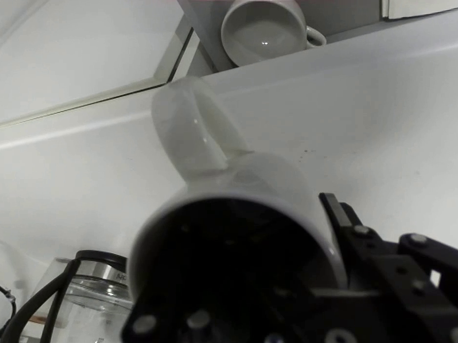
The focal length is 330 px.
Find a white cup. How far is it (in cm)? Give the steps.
Position in the image: (265, 30)
Opposite edges: (221, 37), (304, 16)
Span in the image = sqrt((304 - 221)**2 + (37 - 16)**2) = 86 px
True span ~ 9.6 cm
Distance from the camera = focal length * true span / span in the image = 330 * 9.6 / 86 = 36.8 cm
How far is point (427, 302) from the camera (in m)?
0.081
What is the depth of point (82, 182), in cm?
43.2
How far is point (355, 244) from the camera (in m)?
0.114
